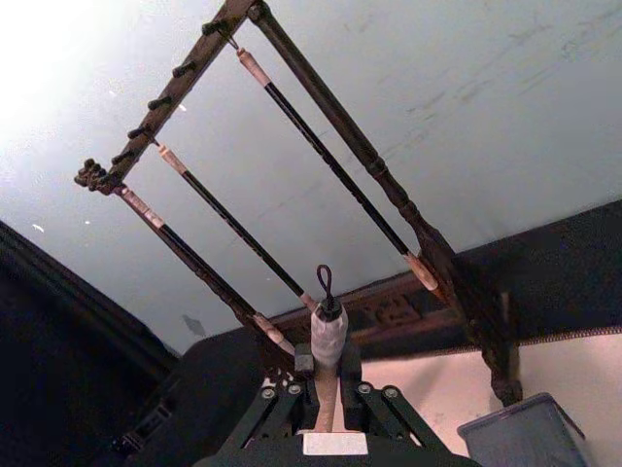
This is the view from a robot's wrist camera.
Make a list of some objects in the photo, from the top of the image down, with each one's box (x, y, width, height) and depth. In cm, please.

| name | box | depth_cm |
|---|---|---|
| black bag | [113, 329, 150, 138] | 66.0 |
| gray plastic container | [458, 393, 138, 74] | 21.8 |

